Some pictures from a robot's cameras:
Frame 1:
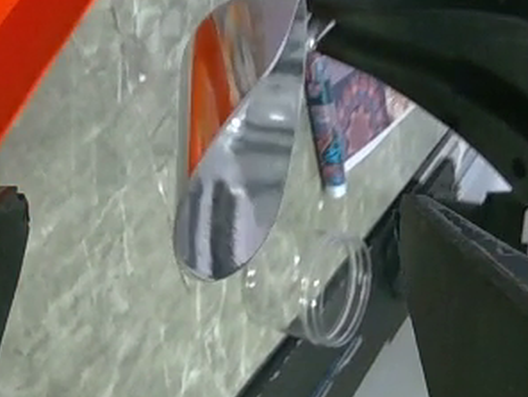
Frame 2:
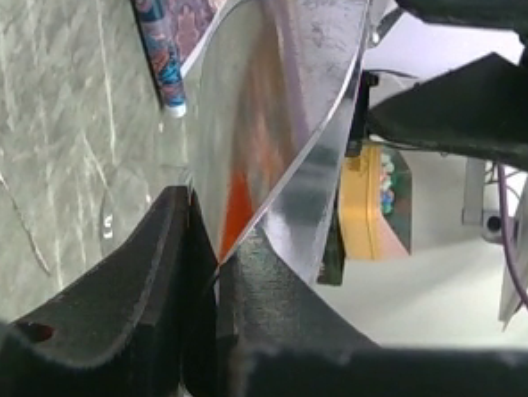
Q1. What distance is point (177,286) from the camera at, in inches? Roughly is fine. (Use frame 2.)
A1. 4 inches

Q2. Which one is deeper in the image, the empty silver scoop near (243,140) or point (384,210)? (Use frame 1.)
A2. point (384,210)

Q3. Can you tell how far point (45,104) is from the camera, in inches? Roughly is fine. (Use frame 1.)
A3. 14 inches

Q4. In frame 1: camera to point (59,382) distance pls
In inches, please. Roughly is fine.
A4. 15 inches

